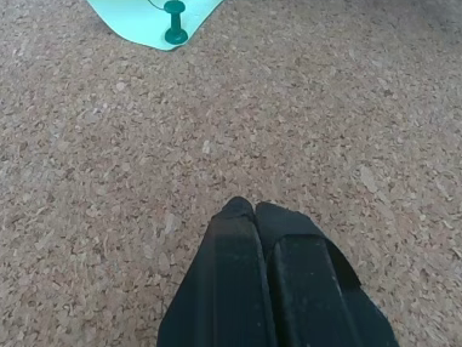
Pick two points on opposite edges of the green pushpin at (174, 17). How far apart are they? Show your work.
Actual span ≈ 1.4 cm
Opposite edges: (174, 0), (176, 44)
Span in pixels = √((176 - 174)² + (44 - 0)²) = 44 px
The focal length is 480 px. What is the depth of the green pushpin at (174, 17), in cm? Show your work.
Distance = focal length × actual span / span in pixels = 480 × 1.4 / 44 = 15.3 cm
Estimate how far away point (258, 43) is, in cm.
15.7
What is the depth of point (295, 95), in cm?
14.0
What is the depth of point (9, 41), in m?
0.159
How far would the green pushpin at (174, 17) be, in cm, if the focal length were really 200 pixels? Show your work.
Distance = focal length × actual span / span in pixels = 200 × 1.4 / 44 = 6.4 cm
